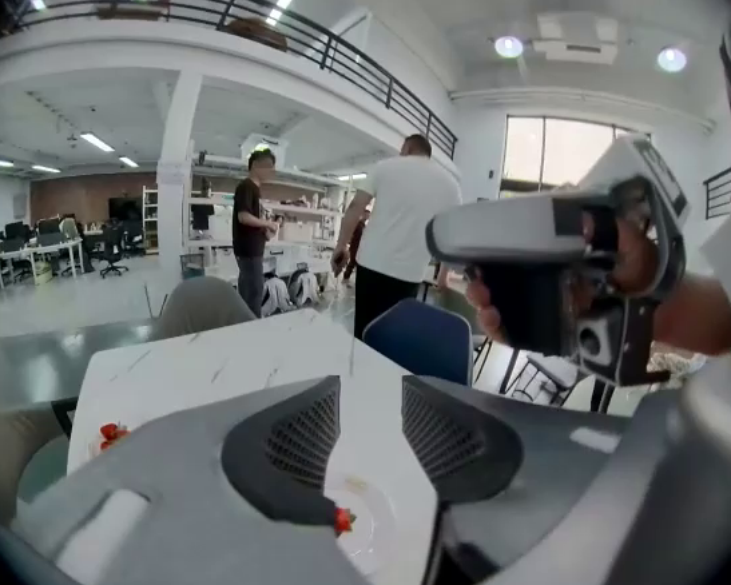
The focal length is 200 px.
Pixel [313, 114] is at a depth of 192 cm.
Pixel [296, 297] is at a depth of 239 cm.
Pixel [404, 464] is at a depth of 27 cm.
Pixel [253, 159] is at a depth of 130 cm.
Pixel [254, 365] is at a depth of 43 cm.
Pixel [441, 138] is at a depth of 388 cm.
